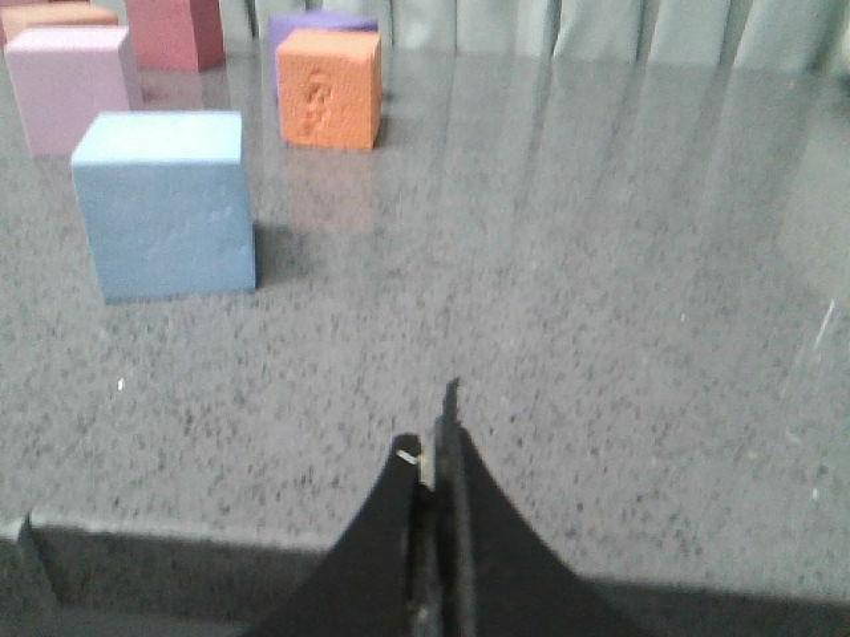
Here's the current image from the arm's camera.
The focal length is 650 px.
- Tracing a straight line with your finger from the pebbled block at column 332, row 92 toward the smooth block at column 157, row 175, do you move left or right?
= left
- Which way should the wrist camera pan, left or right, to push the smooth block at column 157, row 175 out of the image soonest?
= right
